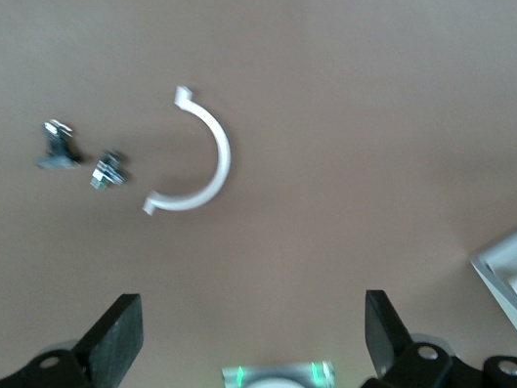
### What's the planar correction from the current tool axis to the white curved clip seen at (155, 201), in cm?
left: 17.3, then down: 3.8

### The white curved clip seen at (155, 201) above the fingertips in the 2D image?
yes

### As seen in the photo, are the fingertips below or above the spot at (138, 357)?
above

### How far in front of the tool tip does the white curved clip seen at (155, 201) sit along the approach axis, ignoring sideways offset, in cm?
39.3

